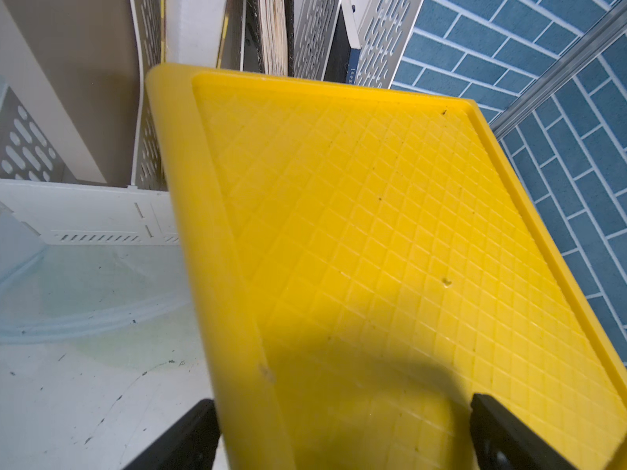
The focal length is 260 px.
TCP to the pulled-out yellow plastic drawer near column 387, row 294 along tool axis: 1.9 cm
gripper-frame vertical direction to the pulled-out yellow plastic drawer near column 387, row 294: up
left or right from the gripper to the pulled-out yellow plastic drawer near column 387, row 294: right
